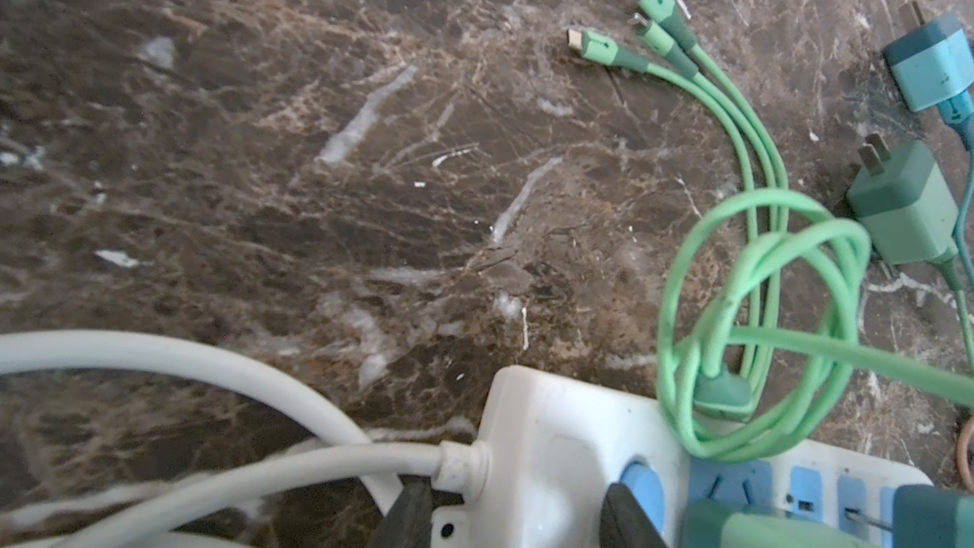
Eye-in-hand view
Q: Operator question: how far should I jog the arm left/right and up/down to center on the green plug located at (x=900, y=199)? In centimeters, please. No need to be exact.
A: right: 19 and up: 3
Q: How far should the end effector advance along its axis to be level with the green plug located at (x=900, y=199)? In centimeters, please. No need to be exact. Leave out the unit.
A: 13
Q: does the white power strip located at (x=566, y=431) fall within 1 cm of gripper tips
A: No.
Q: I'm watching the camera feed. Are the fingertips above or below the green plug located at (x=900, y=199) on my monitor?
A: Below.
